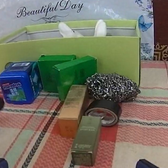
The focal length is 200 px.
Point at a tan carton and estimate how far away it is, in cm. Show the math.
Pixel: (72, 112)
Edge pixels: (62, 105), (83, 114)
Apparent span = sqrt((83 - 62)^2 + (114 - 105)^2) = 23 px
Physical span ≈ 2.9 cm
Distance from the camera = focal length * physical span / apparent span = 200 * 2.9 / 23 = 25.2 cm
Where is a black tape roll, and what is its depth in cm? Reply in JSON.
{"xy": [104, 112], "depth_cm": 24.9}
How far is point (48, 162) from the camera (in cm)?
21.5
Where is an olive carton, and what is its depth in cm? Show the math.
Pixel: (87, 140)
Edge pixels: (74, 138), (98, 143)
Apparent span = sqrt((98 - 74)^2 + (143 - 138)^2) = 25 px
Physical span ≈ 2.6 cm
Distance from the camera = focal length * physical span / apparent span = 200 * 2.6 / 25 = 20.8 cm
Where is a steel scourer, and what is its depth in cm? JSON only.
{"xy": [112, 87], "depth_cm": 26.9}
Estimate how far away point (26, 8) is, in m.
0.44
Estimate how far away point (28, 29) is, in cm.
46.9
